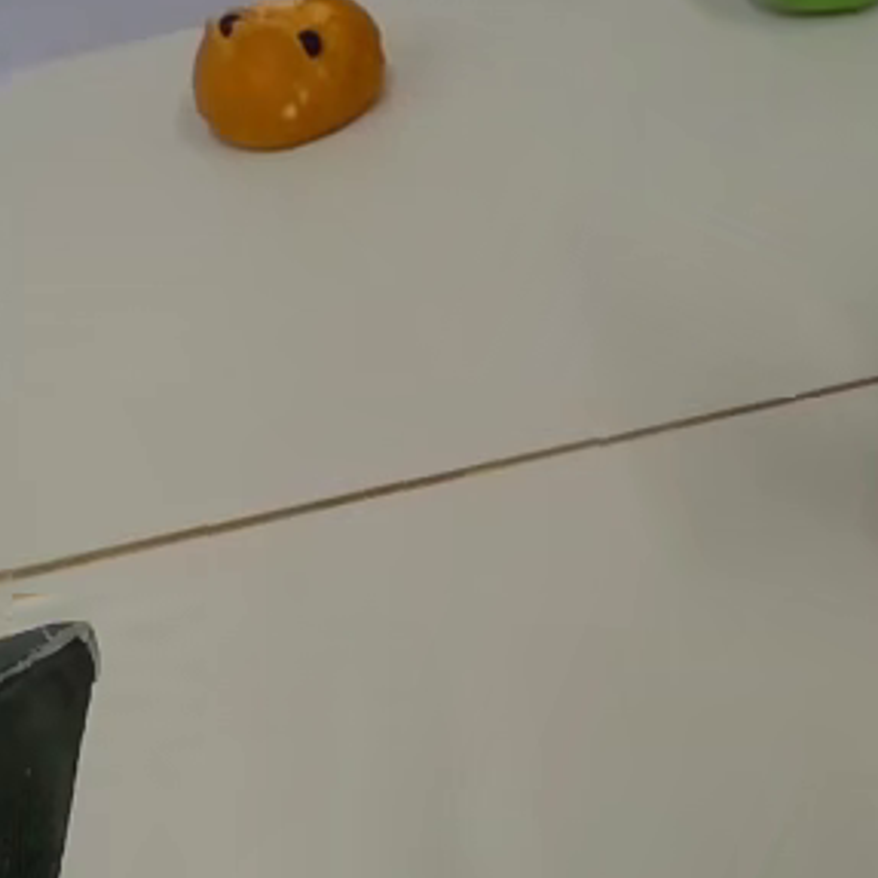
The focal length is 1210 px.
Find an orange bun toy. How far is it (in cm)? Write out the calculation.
Location: (286, 68)
Opposite edges: (198, 101), (380, 38)
Span in pixels = √((380 - 198)² + (101 - 38)²) = 193 px
True span ≈ 8.1 cm
Depth = focal length × true span / span in pixels = 1210 × 8.1 / 193 = 50.8 cm
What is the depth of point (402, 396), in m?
0.367
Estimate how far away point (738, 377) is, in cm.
34.8
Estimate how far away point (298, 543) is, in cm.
32.9
